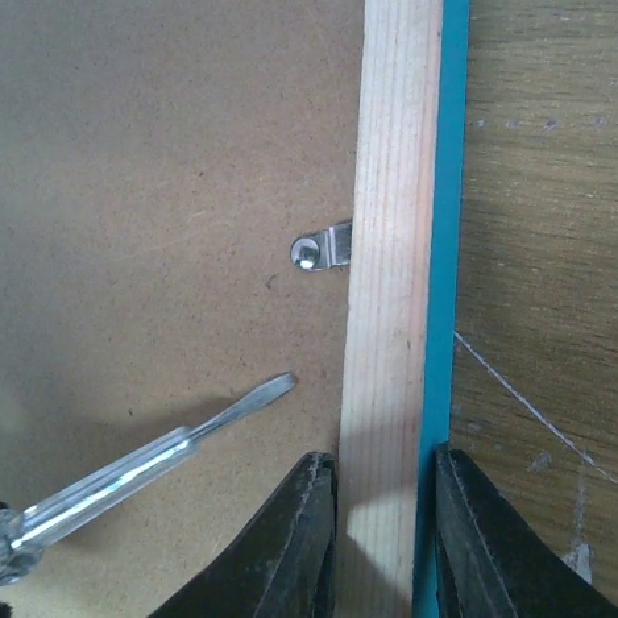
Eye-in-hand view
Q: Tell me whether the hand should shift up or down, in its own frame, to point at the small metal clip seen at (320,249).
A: up
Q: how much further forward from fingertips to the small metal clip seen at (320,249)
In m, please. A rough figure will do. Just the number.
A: 0.03
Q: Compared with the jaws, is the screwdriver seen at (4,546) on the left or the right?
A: left
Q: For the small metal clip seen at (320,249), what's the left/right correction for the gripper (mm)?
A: left: 13
